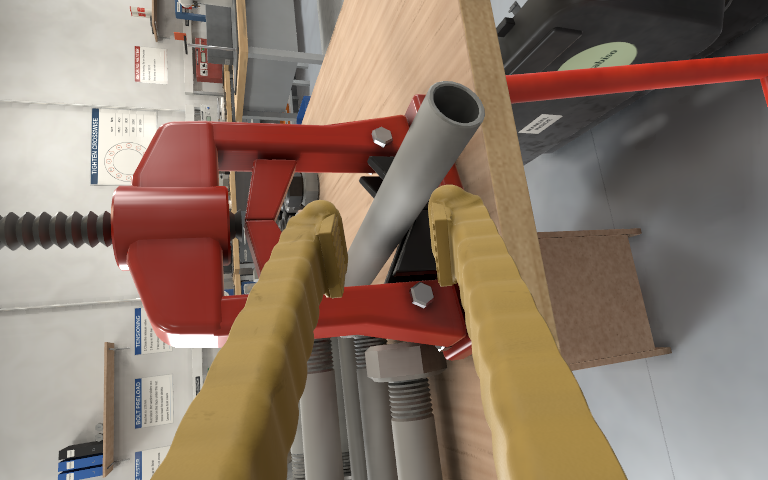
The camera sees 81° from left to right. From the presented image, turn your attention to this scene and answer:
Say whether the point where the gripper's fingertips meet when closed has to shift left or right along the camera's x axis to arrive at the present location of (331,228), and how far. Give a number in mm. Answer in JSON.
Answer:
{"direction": "left", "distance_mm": 25}

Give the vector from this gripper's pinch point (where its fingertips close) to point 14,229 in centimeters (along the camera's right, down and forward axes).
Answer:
(-21.3, -0.3, 2.5)

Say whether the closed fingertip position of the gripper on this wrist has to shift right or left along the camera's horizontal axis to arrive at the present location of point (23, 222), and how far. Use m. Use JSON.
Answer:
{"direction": "left", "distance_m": 0.208}

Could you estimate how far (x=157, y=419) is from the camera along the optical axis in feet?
13.806

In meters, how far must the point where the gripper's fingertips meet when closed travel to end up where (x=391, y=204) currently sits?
0.072

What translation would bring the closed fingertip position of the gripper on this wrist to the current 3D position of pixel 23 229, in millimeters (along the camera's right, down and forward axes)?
(-208, -3, 24)

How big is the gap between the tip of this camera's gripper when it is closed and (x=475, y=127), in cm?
7.4

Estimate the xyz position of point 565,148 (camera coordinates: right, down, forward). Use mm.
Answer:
(552, -279, 1374)

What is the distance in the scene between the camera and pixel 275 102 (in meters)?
2.949

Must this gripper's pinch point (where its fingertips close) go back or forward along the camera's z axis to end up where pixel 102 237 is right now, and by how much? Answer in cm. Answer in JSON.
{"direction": "forward", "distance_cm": 3.9}

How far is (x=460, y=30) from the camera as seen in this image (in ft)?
1.116

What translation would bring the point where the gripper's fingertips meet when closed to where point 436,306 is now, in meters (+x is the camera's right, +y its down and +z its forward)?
(0.034, 0.048, 0.072)

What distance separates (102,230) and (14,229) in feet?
0.145

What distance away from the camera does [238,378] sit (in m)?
0.109

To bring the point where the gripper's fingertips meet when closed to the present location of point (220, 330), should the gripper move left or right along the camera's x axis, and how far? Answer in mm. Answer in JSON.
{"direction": "left", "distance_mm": 95}

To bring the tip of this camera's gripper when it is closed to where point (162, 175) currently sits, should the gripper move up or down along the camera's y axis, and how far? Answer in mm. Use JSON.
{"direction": "up", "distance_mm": 38}

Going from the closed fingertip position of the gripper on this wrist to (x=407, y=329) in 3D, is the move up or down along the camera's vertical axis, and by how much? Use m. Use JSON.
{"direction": "down", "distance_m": 0.062}

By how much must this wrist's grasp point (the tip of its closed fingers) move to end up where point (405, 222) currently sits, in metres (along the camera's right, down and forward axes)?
(0.013, -0.009, 0.084)
